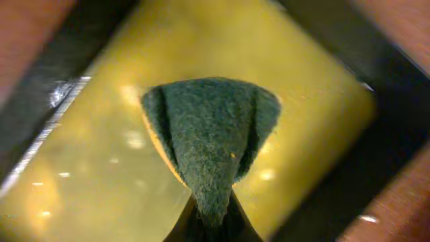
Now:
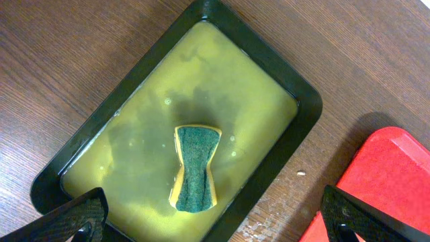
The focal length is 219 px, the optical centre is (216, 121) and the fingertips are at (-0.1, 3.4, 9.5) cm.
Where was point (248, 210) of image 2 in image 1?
out of view
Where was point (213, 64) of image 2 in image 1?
[216, 29]
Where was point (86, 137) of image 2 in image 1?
out of view
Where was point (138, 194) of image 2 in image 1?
out of view
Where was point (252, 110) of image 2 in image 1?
[287, 120]
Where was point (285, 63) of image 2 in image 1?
[356, 12]
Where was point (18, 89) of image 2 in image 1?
out of view
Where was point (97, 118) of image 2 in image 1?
out of view
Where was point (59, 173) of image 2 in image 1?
out of view
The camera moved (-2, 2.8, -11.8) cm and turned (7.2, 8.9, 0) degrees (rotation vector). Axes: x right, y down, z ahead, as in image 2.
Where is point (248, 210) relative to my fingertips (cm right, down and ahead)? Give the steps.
Match in image 1: out of view, so can't triangulate
Depth by eye ~ 23.2 cm
Right of the camera = (x - centre x) * depth / focal length = (248 - 216) * 23.2 / 219 = 3.4 cm
Down from the camera = (y - centre y) * depth / focal length = (210 - 121) * 23.2 / 219 = 9.4 cm
From the fingertips = (right, down, depth) - fingertips = (3.4, 9.4, 23.2) - (-0.1, 3.4, 9.5) = (3.5, 6.0, 13.7) cm
Is that point where the fingertips would close? no
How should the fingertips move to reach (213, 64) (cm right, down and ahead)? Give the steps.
Match in image 1: (216, 29)
Lens distortion: small
Without the rotation = (216, 29) rotated by (-7.2, -8.9, 0) degrees = (182, 59)
Parallax in x = 182 - 213 = -31 px
Pixels from centre = 182 - 216 = -34 px
Depth = (focal length * move right - pixels from centre * move ahead) / parallax = (219 * (-2) - (-34) * (-11.8)) / (-31) = (-438 - 401.2) / (-31) = -839.2 / (-31) = 27.1 cm
Right of the camera = (x - centre x) * depth / focal length = (213 - 216) * 27.1 / 219 = -0.4 cm
Down from the camera = (y - centre y) * depth / focal length = (64 - 121) * 27.1 / 219 = -7.1 cm
From the fingertips = (right, down, depth) - fingertips = (-0.4, -7.1, 27.1) - (-0.1, 3.4, 9.5) = (-0.3, -10.5, 17.6) cm
Is that point where the fingertips would close? no
